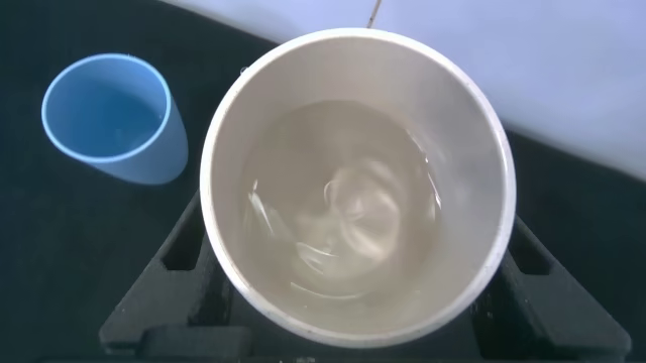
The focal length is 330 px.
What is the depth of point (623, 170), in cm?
38.5
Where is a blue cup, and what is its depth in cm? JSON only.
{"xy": [113, 125], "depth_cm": 27.9}
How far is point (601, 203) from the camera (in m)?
0.368
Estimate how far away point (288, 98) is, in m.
0.100
